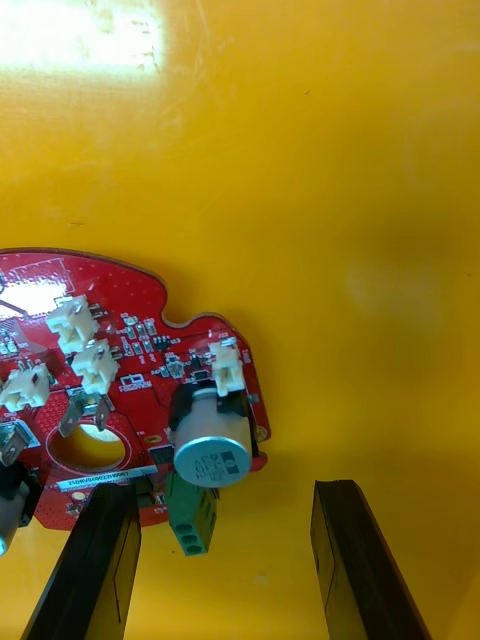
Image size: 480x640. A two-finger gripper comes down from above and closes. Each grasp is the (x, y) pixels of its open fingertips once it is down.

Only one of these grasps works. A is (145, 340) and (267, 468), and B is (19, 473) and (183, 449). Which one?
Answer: A

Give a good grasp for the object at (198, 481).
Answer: [[120, 413], [295, 395]]

